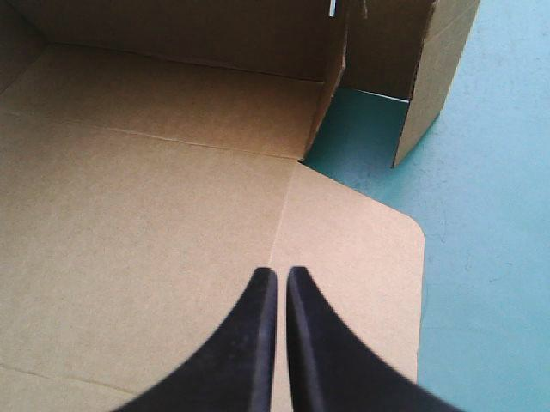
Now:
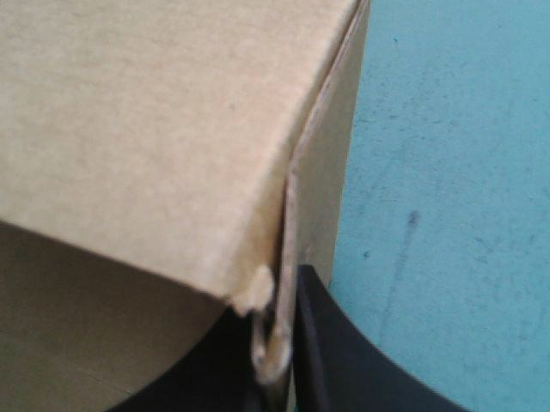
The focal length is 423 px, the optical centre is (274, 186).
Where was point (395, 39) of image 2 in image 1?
out of view
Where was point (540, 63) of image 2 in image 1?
out of view
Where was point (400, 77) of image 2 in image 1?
out of view
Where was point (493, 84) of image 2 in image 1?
out of view
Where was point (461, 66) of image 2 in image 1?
out of view
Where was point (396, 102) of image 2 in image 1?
out of view
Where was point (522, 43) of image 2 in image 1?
out of view
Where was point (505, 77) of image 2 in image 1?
out of view
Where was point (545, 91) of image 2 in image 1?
out of view
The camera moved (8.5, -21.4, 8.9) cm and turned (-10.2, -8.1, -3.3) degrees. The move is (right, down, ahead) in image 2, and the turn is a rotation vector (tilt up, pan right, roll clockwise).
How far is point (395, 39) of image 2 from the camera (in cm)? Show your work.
In image 1: out of view, so can't triangulate
Depth by eye ≈ 32.8 cm
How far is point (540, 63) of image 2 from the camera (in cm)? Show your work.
In image 1: out of view, so can't triangulate
Depth by eye ≈ 30.3 cm
